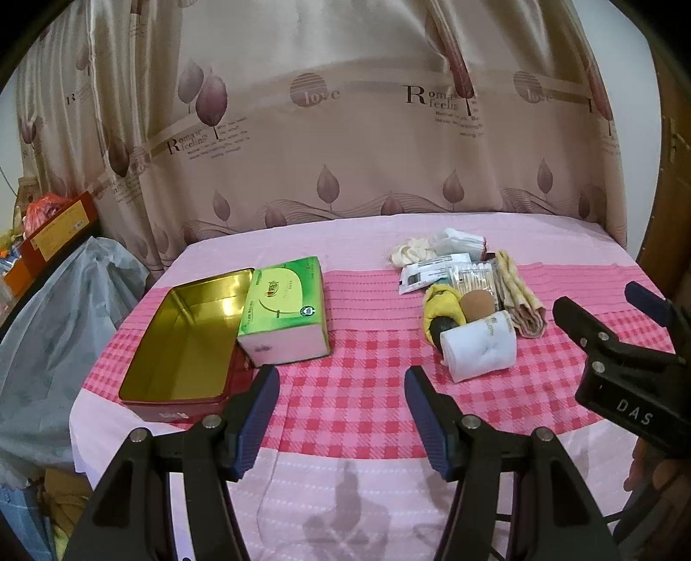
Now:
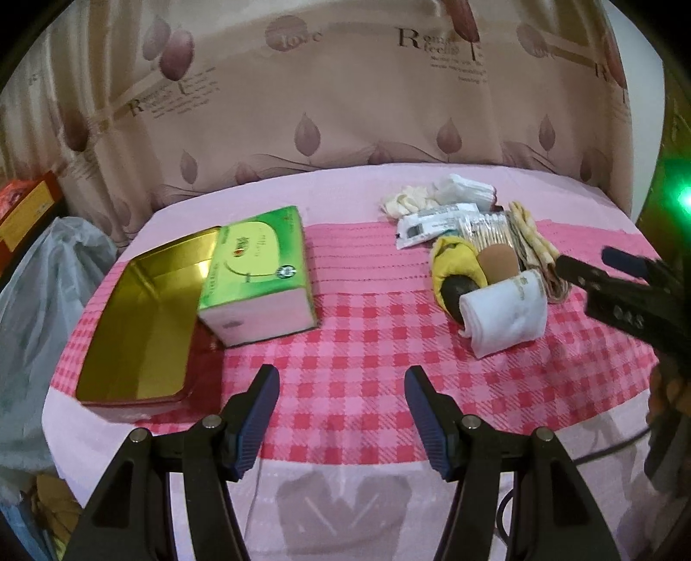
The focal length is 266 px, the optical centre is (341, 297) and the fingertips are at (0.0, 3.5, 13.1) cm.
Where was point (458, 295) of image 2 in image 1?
[440, 332]
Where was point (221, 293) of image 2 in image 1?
[256, 324]
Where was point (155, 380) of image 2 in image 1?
[188, 388]
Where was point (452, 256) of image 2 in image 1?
[438, 301]
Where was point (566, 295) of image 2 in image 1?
[542, 330]
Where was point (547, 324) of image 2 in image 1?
[518, 356]
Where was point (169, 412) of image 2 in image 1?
[205, 413]
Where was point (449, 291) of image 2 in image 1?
[435, 329]
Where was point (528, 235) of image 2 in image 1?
[508, 281]
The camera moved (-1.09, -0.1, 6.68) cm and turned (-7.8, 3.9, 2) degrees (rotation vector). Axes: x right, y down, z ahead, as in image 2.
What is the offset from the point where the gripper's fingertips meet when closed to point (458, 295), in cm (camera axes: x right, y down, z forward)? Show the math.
Same point in image 1: (440, 332)
Lens distortion: small
With the camera's turn undone = (440, 332) rotated by (7.8, -3.9, -2) degrees = (420, 292)
Disparity in x = 420 - 458 = -38 px
Pixels from centre = 420 - 341 = 79 px
Depth = (focal length * move right - pixels from centre * move ahead) / disparity = (266 * (-1.09) - 79 * 6.68) / (-38) = (-289.94 - 527.72) / (-38) = -817.66 / (-38) = 21.5 cm
Right of the camera ≈ 10.2 cm
Down from the camera ≈ -0.2 cm
From the fingertips = (right, down, depth) - fingertips = (10.2, -0.2, 21.5) - (0.0, 3.5, 13.1) = (10.2, -3.7, 8.4) cm
Between the fingers? no
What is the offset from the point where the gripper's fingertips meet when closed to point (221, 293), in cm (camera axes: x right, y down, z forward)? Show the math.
Same point in image 1: (256, 324)
Lens distortion: too large to triangulate
Estimated depth ≈ 20.1 cm
Right of the camera ≈ -9.8 cm
Down from the camera ≈ -0.3 cm
From the fingertips = (right, down, depth) - fingertips = (-9.8, -0.3, 20.1) - (0.0, 3.5, 13.1) = (-9.8, -3.8, 7.0) cm
Between the fingers? no
